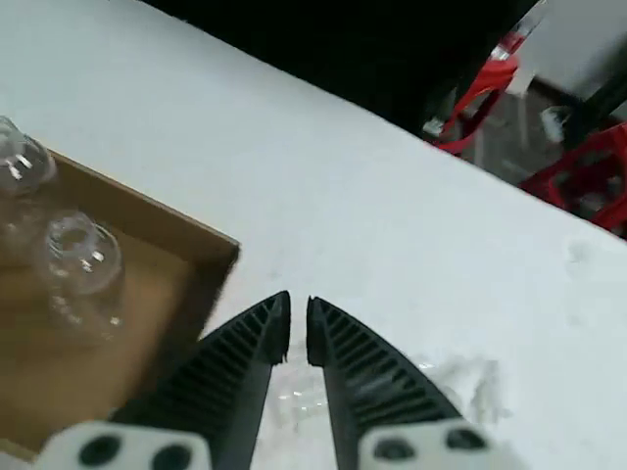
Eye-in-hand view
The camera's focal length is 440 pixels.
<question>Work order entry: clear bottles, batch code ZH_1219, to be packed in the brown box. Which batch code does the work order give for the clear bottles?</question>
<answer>ZH_1219</answer>
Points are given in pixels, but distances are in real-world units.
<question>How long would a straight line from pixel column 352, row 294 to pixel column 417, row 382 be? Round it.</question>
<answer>0.26 m</answer>
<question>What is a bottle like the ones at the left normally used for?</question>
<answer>It is normally used for holding liquids.</answer>
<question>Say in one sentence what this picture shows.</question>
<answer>Your black gripper fingers are above a white tabletop that has a clear, see-through object lying on it and an open brown box holding clear glass or plastic bottles at the left.</answer>
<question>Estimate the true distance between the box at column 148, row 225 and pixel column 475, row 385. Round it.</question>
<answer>0.27 m</answer>
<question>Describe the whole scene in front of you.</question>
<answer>You are looking down at a white table, with your two ridged black fingers reaching in from the bottom. On the left is an open brown box with clear bottles in it, and a transparent object lies on the table near your fingertips. Beyond the table's edge there is a large black area, and red items that look like plastic stools or crates stand on the right.</answer>
